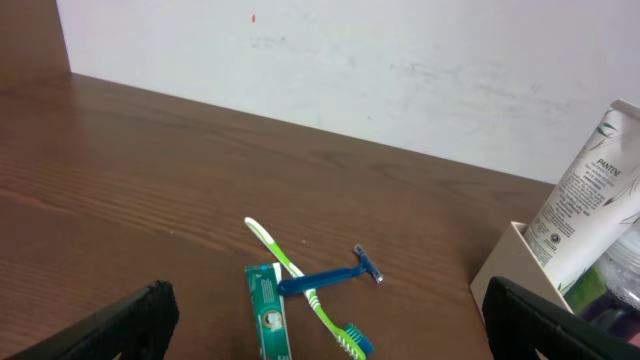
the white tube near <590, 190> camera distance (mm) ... 240
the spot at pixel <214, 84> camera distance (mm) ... 619
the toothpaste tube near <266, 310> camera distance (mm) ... 262
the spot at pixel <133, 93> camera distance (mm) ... 625
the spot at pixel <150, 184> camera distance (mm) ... 397
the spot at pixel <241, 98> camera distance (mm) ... 624
